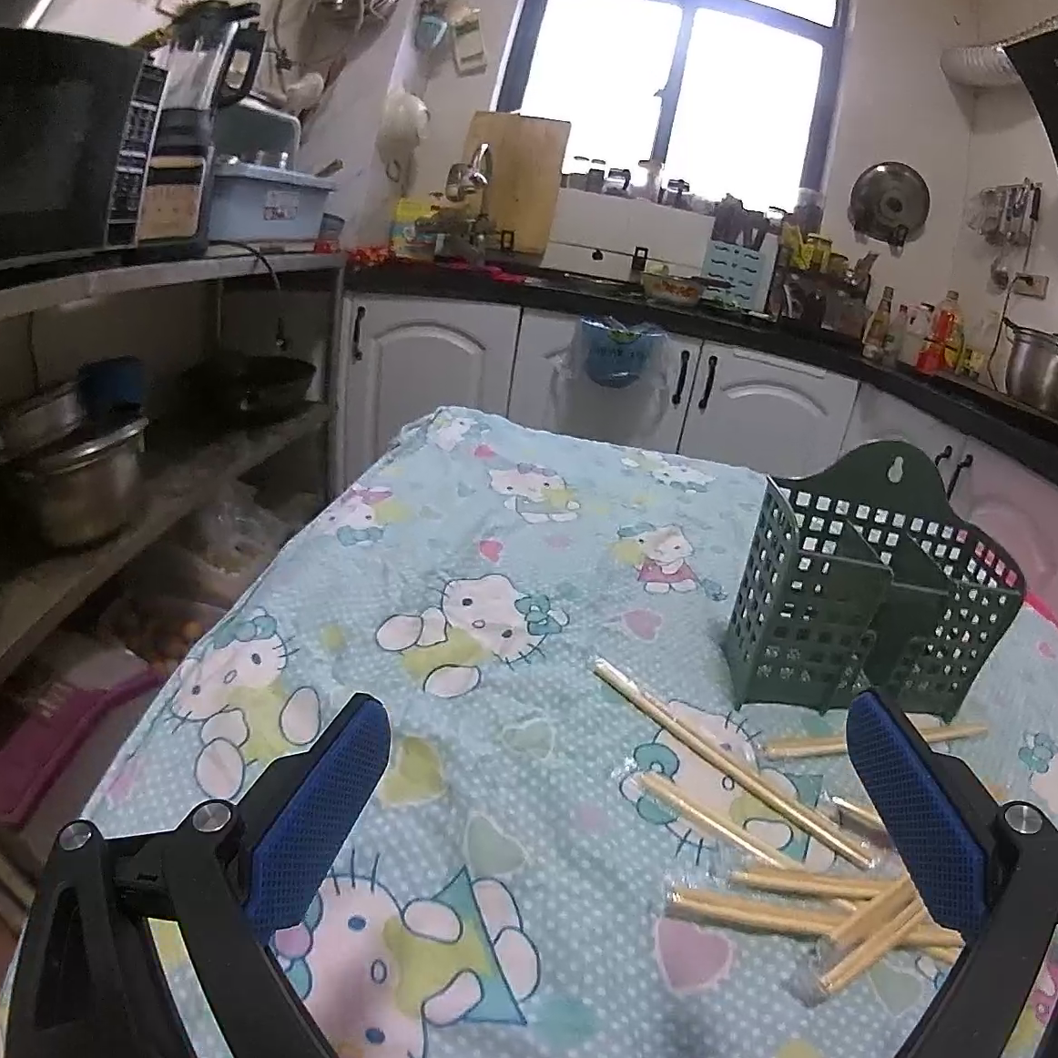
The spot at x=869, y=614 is 3 inches above the work surface.
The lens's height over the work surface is 8 inches.
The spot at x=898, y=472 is 5 inches above the work surface.
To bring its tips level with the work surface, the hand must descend 5 inches.
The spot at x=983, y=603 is 4 inches above the work surface.
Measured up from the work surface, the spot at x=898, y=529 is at 4 inches.
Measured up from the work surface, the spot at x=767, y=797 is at 0 inches.
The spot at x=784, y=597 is 3 inches above the work surface.
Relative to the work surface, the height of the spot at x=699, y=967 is 0 inches.
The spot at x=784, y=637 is 2 inches above the work surface.
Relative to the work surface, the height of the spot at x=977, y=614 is 3 inches.
